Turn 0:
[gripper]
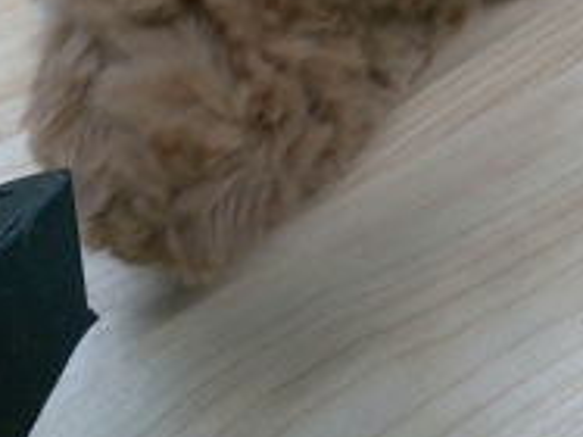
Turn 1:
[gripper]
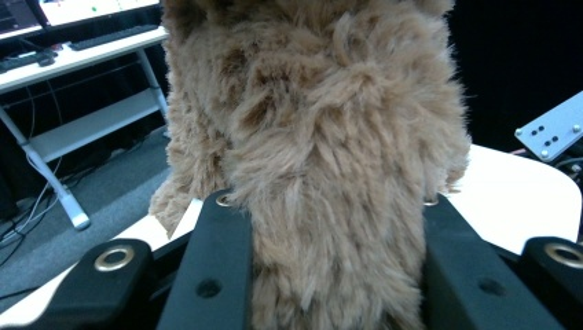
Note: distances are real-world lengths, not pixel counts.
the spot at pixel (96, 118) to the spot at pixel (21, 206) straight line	61.6 centimeters.
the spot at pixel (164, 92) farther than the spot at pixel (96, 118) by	29.5 centimeters.
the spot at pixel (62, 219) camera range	150.7 centimeters.
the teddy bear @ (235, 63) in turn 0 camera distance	14.0 centimeters.
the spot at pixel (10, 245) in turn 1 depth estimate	141.0 centimeters.
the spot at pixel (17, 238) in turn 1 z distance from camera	144.3 centimeters.
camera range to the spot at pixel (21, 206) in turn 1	161.8 centimeters.
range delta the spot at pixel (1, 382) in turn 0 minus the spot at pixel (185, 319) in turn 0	-6.9 centimeters.
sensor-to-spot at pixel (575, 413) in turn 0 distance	13.7 centimeters.
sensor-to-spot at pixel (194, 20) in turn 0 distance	14.1 centimeters.
